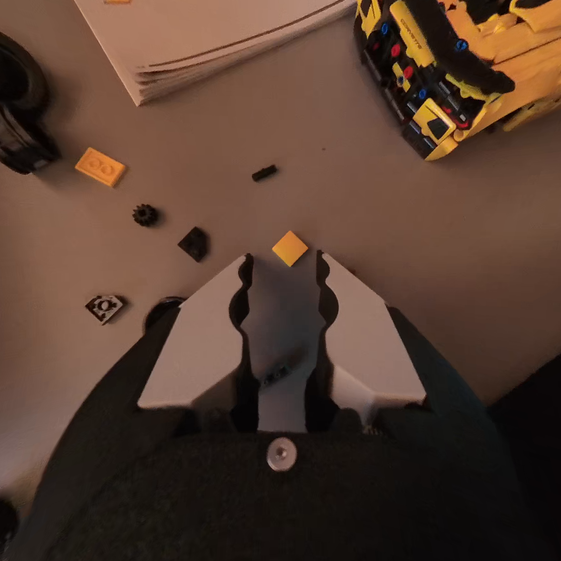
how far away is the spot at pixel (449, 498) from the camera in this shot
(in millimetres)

43mm

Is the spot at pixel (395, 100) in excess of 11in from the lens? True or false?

false

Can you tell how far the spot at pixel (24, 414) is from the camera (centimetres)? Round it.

14cm

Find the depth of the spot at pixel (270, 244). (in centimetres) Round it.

16cm

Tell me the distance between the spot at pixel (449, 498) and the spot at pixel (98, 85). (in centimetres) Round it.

25cm

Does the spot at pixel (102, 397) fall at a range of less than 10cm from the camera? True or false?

true

